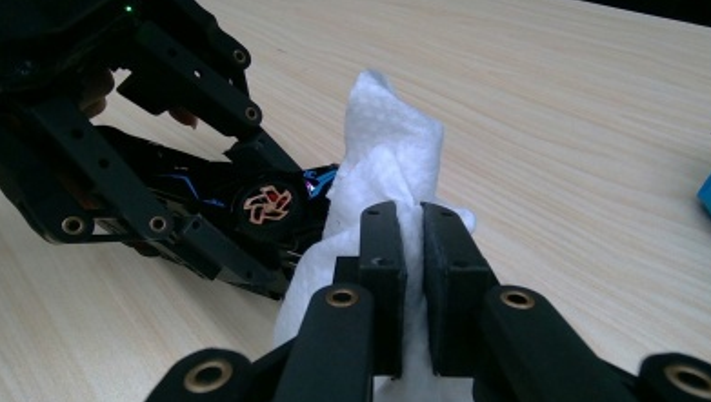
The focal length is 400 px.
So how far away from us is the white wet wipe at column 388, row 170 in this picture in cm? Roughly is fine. 12 cm from the camera.
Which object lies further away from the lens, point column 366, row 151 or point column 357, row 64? point column 357, row 64
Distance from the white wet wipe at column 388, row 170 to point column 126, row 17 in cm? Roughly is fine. They're about 10 cm apart.
